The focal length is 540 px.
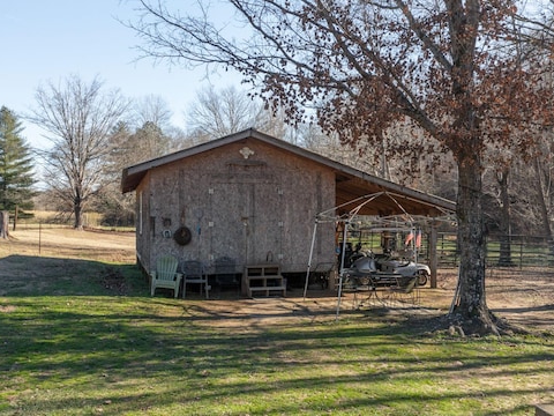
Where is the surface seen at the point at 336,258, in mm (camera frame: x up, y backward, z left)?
(-1336, -14471, -1580)

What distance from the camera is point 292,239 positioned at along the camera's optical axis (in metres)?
13.9

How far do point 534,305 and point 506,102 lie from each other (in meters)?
6.39

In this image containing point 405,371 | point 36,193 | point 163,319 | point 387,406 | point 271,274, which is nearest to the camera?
point 387,406

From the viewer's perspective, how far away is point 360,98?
9.09 metres

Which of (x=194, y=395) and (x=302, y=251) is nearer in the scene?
(x=194, y=395)

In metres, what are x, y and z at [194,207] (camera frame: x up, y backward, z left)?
(0.01, -13.24, 2.02)

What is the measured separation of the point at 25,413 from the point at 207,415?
1658mm

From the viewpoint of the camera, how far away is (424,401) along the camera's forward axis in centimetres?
562

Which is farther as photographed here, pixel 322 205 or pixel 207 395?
pixel 322 205

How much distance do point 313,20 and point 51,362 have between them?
22.9ft

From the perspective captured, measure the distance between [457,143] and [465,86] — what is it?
0.94 meters

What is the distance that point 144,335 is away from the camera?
8.47 meters

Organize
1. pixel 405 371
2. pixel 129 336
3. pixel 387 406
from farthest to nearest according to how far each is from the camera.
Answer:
pixel 129 336 → pixel 405 371 → pixel 387 406

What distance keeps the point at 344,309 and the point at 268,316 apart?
185 centimetres

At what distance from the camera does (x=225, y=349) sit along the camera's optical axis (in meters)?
7.77

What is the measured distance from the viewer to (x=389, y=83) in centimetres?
927

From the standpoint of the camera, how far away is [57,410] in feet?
16.4

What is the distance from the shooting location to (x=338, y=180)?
15231 millimetres

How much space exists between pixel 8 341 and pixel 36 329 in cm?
80

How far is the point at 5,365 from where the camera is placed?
6543mm

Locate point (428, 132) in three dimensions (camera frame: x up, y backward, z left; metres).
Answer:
(1.35, -9.73, -2.70)
